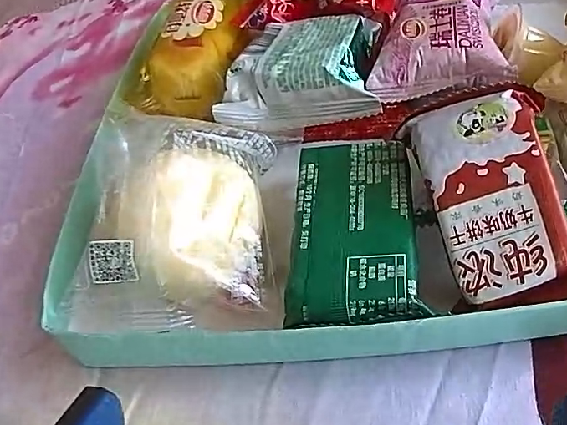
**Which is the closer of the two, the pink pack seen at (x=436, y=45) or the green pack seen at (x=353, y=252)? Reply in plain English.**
The pink pack seen at (x=436, y=45) and the green pack seen at (x=353, y=252) differ in depth, and the closer of them is the green pack.

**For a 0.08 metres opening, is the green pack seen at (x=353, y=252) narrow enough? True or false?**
True

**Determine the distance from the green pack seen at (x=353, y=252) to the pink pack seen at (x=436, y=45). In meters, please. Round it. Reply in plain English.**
Measured in 3D, the distance from the green pack seen at (x=353, y=252) to the pink pack seen at (x=436, y=45) is 0.11 metres.

